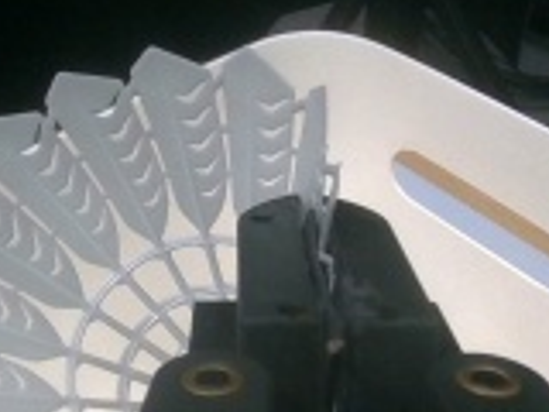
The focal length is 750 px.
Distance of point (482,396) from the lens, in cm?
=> about 6.9 cm
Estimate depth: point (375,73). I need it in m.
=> about 0.287 m
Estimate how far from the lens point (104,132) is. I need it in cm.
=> about 16.3 cm
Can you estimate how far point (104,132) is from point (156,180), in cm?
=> about 1.6 cm
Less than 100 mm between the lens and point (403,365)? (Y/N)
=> Y
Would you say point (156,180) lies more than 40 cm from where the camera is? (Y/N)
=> N
